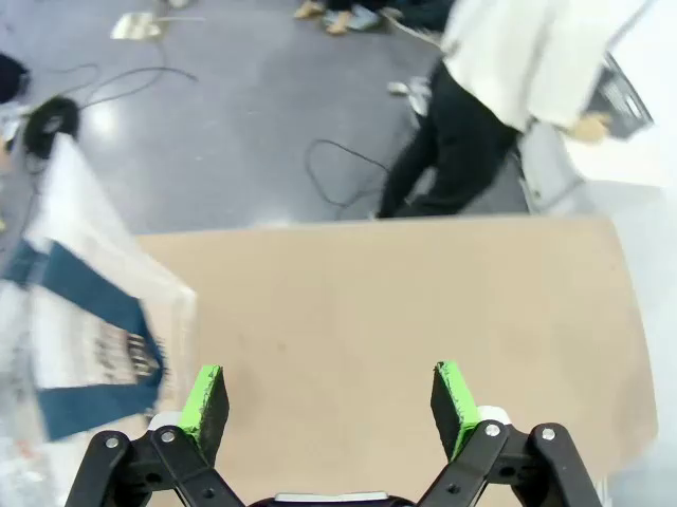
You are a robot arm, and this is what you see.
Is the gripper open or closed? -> Open
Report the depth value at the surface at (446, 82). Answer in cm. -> 83 cm
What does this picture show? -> A gripper with black and green fingers is held above a bare tan tabletop, with a white and blue bag on the left and a person in dark trousers standing beyond the table on a grey floor with cables.
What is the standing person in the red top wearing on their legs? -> The top is white; the trousers are black.
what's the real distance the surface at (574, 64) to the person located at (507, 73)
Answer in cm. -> 16 cm
